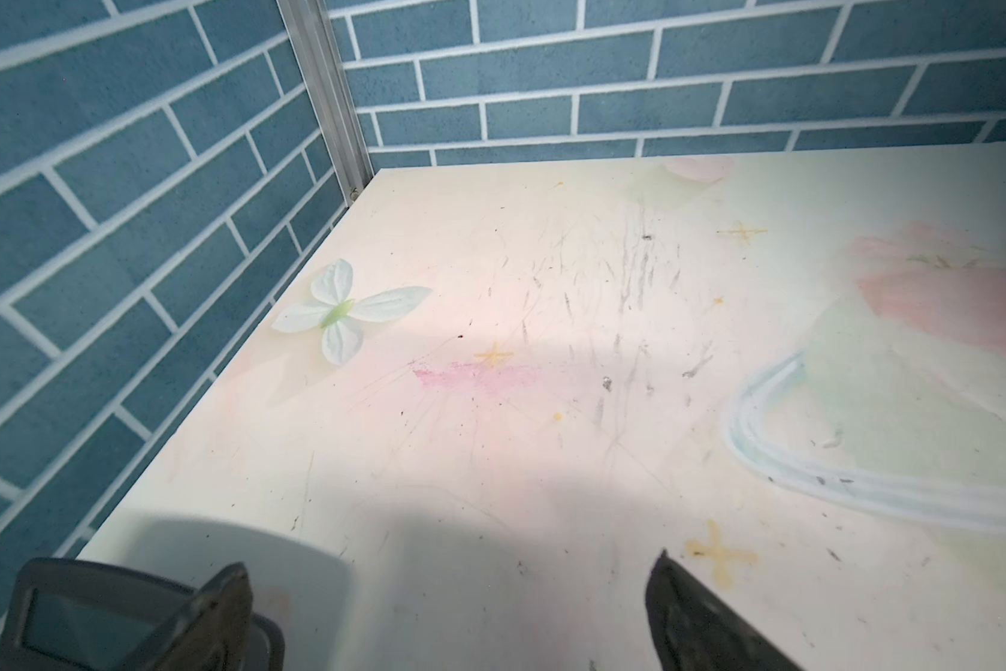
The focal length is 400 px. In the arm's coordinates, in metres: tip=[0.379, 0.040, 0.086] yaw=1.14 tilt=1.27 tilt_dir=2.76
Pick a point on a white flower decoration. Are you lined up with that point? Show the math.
White flower decoration: pixel (335, 312)
Spot straight below the gripper: (473, 656)
Gap right in the picture ≈ -0.092 m
Gap up in the picture ≈ 0.201 m
Picture right, in the arm's axes = (cos(yaw), sin(yaw)) = (cos(1.14), sin(1.14)) = (0.418, 0.909)
Picture up, in the arm's axes = (-sin(yaw), cos(yaw)) = (-0.909, 0.418)
Move = gap right * picture right + gap up * picture up = -0.092 * (0.418, 0.909) + 0.201 * (-0.909, 0.418) = (-0.221, 0.000) m
Goal = tip + move = (0.379, 0.040) + (-0.221, 0.000) = (0.158, 0.040) m
Length of the move = sqrt((-0.221)^2 + 0.000^2) = 0.221 m
Lined up (within 0.02 m)? 0.221 >= 0.02, so no
